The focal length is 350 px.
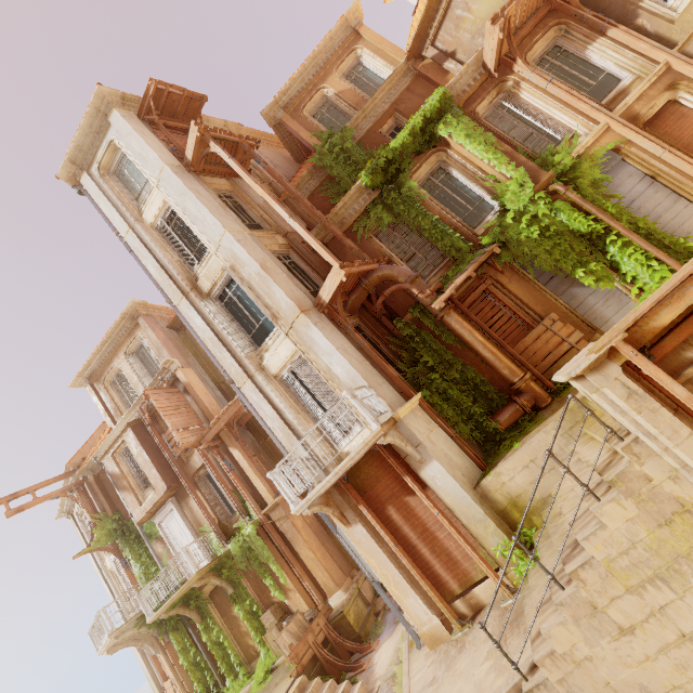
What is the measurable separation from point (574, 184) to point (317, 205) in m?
9.75

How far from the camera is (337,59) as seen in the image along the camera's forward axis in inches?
630

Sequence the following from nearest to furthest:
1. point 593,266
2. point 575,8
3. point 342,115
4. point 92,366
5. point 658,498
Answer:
1. point 658,498
2. point 593,266
3. point 575,8
4. point 342,115
5. point 92,366

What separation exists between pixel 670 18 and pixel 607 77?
1695 mm

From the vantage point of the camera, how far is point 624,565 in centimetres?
511

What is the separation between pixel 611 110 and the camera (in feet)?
34.2

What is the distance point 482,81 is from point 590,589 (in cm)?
1396

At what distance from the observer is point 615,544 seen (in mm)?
5148

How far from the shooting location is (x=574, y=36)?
10984 mm

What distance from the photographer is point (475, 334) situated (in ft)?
32.2

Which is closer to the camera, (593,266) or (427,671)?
(427,671)

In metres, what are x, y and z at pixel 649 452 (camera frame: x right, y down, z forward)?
(4.43, 1.54, 5.07)

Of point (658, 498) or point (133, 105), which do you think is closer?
point (658, 498)

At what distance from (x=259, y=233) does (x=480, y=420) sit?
9.66 m

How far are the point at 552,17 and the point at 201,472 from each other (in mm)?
22088

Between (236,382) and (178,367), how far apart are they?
24.4ft

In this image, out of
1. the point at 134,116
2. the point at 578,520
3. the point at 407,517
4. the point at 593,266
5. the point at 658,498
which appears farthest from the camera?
the point at 134,116

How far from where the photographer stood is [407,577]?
8602mm

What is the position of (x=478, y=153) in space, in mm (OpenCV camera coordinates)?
(4144, -6088, 10914)

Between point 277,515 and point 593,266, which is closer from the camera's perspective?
point 593,266

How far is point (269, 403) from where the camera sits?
1041 cm

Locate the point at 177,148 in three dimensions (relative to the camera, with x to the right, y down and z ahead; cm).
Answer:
(-659, -769, 1348)

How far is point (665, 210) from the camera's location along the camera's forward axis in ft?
32.1
